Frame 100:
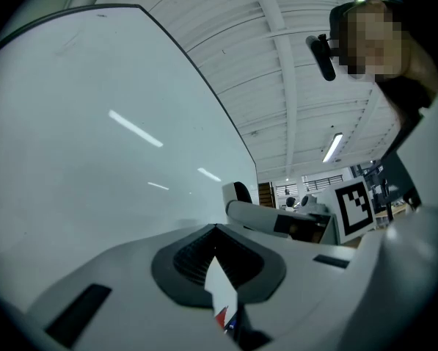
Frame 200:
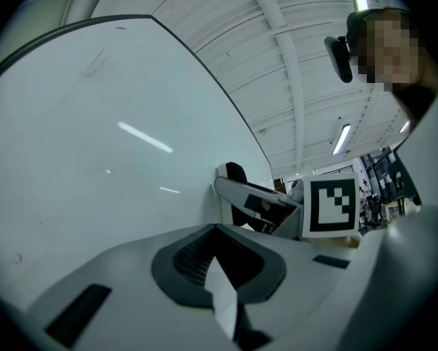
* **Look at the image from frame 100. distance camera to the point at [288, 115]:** 1.50 m
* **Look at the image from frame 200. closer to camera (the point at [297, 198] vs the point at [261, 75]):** the point at [297, 198]
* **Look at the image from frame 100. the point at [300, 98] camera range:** 1.20 m
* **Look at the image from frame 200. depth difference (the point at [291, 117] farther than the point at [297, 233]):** 1.47 m
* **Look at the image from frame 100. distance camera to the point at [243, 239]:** 0.08 m
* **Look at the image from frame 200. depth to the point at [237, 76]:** 1.06 m
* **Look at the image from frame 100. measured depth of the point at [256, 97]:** 1.32 m
